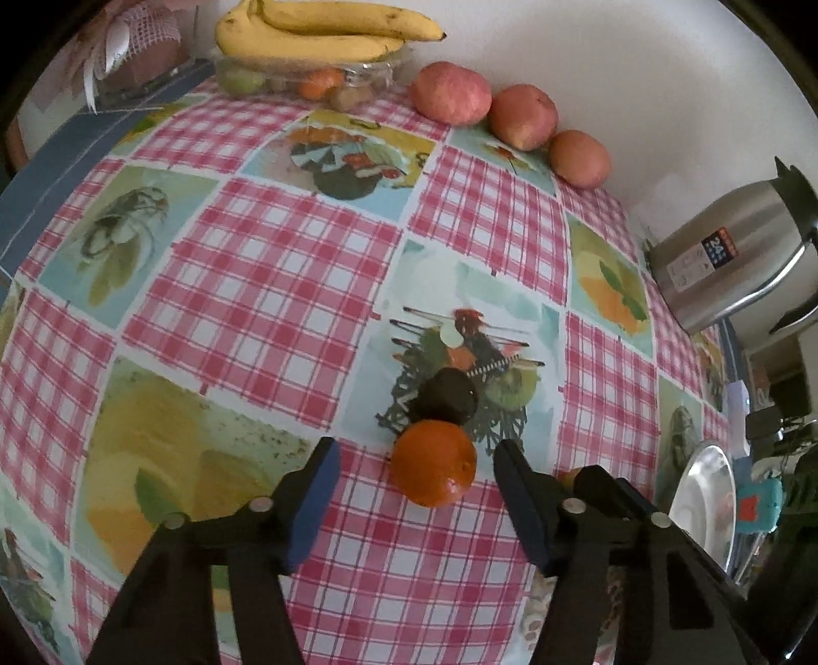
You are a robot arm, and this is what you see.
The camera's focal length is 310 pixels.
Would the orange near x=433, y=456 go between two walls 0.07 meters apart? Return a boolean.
True
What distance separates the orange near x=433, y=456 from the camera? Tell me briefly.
Roughly 0.112 meters from the viewpoint.
